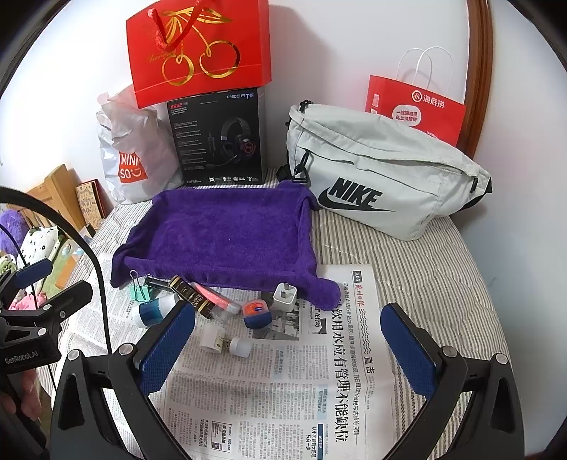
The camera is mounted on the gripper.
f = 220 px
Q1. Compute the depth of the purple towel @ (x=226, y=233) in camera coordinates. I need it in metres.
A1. ~0.387 metres

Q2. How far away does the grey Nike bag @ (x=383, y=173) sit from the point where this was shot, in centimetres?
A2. ~32.7 centimetres

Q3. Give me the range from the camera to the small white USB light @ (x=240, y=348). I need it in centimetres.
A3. ~23.3 centimetres

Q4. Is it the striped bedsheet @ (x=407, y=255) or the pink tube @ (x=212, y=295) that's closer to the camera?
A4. The pink tube

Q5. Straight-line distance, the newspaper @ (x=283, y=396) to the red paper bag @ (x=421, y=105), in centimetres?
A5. ~55.8 centimetres

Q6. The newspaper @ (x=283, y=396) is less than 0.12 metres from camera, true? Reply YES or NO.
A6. NO

